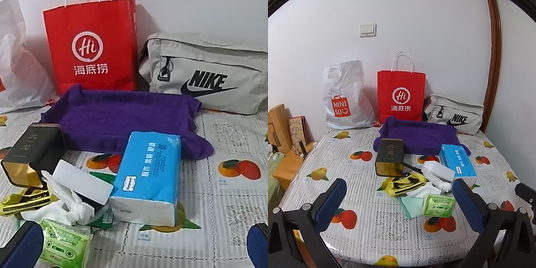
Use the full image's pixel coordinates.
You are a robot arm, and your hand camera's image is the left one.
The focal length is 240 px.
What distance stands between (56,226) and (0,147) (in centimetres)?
34.2

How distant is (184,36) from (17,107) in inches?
19.52

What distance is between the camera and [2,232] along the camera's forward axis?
1.046 ft

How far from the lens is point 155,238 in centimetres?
30.6

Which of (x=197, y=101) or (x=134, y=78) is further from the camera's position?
(x=134, y=78)

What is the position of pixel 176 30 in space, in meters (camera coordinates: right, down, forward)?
(0.123, -0.312, 0.665)

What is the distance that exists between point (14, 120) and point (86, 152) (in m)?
0.29

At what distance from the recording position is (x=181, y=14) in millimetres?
636

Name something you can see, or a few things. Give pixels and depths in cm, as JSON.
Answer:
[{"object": "blue tissue pack", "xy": [151, 174], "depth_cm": 33.1}, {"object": "purple towel", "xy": [121, 120], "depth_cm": 56.7}, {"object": "dark tea tin", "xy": [34, 155], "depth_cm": 38.1}, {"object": "white sponge block", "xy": [84, 182], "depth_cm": 30.3}, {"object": "green tissue pack", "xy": [65, 246], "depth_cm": 25.9}, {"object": "yellow-and-black sock", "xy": [25, 204], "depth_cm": 30.8}]

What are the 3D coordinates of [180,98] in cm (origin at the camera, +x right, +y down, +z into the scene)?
(11.4, -8.8, 58.3)

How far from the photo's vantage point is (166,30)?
0.67 meters

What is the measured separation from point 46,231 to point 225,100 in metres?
0.50

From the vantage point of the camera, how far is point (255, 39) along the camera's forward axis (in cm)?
64.6

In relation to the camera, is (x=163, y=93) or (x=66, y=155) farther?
(x=163, y=93)

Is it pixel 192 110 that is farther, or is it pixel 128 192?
pixel 192 110

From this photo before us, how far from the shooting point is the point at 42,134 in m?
0.43

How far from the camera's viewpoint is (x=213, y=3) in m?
0.60

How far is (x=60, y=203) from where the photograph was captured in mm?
311
